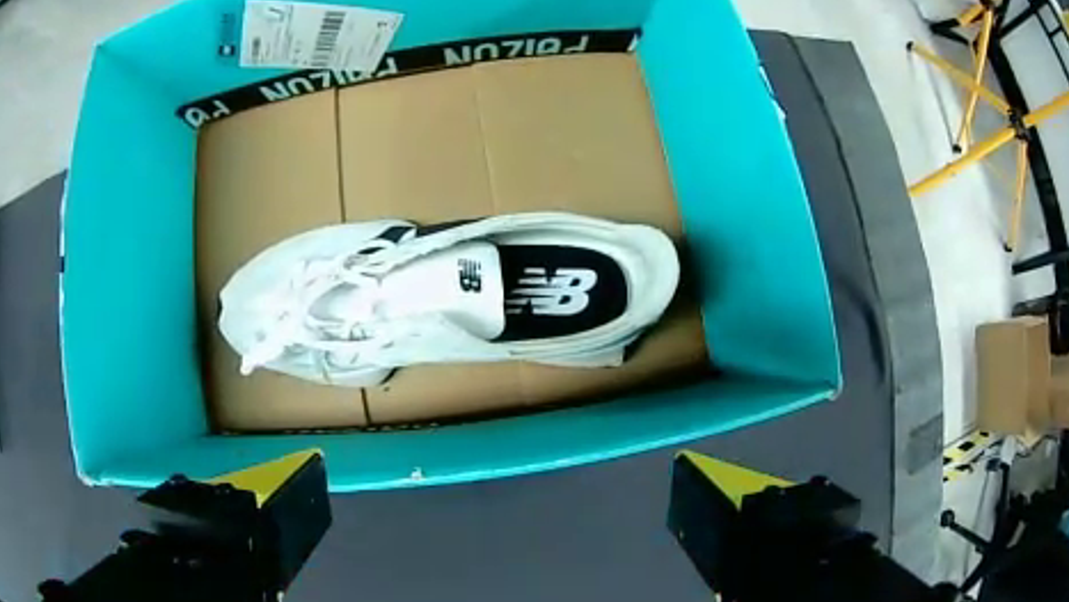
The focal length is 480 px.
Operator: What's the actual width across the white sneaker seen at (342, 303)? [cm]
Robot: 7.3 cm
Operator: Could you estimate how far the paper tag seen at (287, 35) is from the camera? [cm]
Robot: 27.8 cm
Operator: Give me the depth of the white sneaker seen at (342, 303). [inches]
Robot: 10.1 in
